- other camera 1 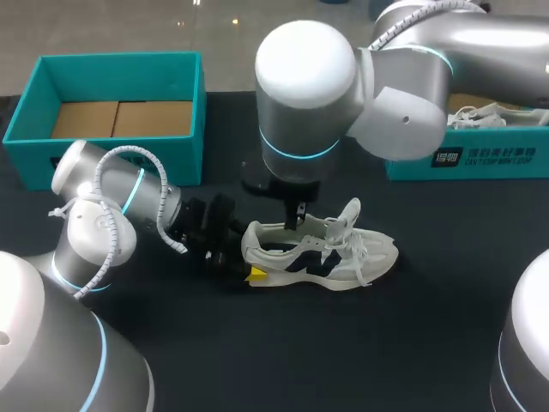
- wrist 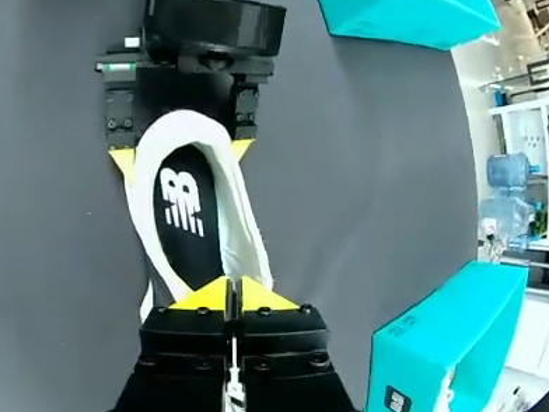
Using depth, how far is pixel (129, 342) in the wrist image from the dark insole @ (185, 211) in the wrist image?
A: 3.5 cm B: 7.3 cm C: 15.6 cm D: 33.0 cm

C: 15.6 cm

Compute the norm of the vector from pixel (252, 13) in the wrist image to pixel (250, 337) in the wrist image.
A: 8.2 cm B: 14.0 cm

B: 14.0 cm

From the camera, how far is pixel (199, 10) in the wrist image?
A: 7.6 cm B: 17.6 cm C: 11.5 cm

C: 11.5 cm

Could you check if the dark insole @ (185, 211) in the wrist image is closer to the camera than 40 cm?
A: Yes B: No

A: Yes

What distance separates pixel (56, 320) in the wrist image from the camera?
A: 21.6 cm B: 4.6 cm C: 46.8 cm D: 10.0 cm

A: 21.6 cm

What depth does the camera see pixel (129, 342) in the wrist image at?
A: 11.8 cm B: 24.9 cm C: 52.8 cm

B: 24.9 cm

